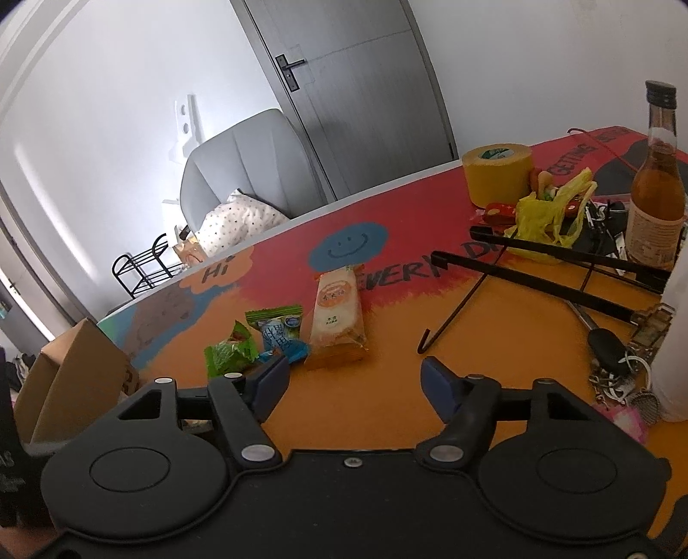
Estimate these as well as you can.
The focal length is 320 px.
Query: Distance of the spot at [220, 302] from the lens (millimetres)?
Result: 384 millimetres.
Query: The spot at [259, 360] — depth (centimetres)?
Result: 25.6 centimetres.
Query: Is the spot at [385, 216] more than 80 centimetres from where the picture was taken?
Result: No.
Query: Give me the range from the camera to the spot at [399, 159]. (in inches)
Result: 72.2 inches.
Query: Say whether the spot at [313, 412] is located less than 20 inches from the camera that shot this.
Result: Yes.
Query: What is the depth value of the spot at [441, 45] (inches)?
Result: 46.7 inches.
